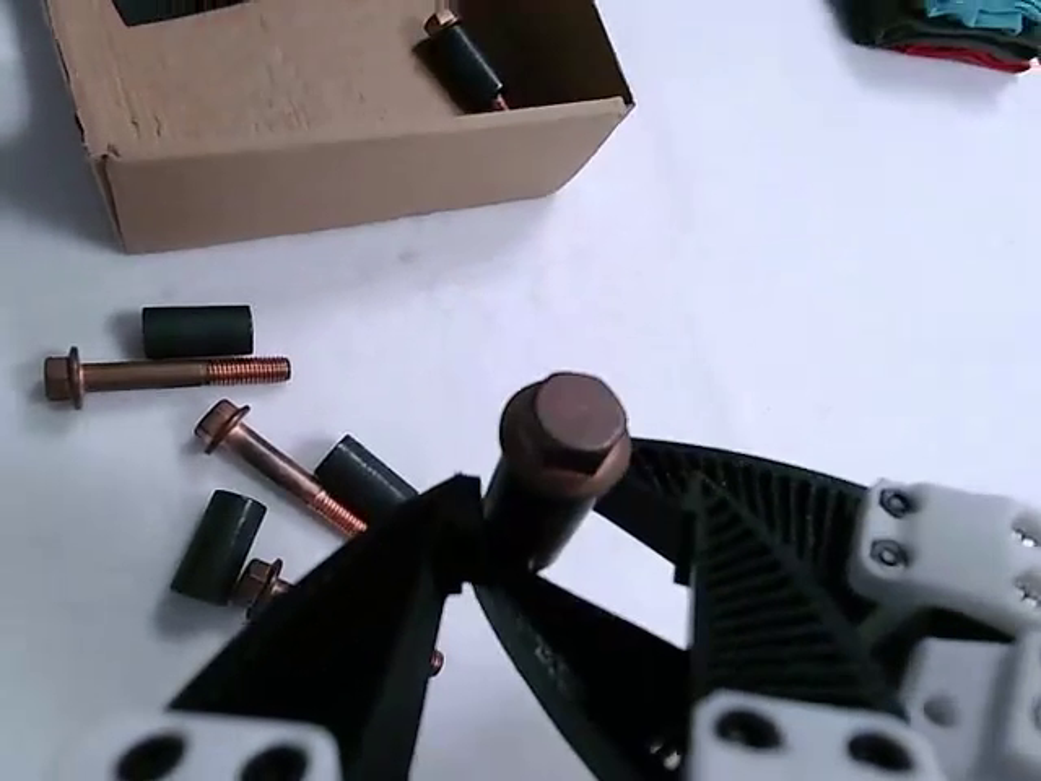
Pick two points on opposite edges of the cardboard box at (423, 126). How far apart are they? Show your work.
Real span ≈ 18.5 cm
Edge pixels: (82, 126), (615, 126)
Span in pixels = 615 − 82 = 533 px
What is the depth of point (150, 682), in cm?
22.7
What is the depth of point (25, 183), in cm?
25.4
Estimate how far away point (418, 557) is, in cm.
10.9
